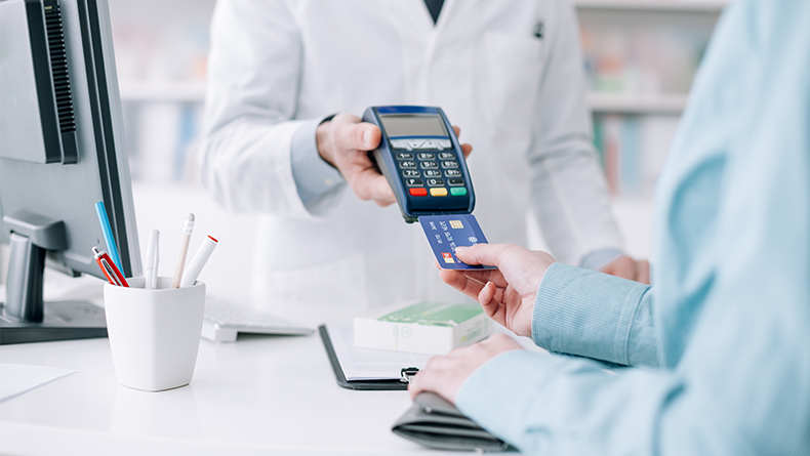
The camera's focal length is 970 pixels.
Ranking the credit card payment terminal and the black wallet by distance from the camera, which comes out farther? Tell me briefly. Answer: The credit card payment terminal, I'd say.
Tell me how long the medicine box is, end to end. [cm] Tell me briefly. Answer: Maybe 12.9cm.
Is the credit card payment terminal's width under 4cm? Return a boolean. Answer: false
